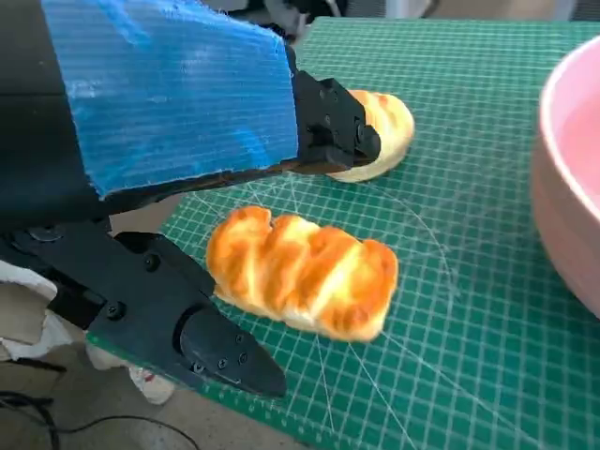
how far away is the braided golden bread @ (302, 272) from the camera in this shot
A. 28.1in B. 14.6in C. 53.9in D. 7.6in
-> D
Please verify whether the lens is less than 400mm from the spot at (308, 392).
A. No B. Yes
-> B
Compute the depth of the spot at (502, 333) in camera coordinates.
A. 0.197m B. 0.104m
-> A
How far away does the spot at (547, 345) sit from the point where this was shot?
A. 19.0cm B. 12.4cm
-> A
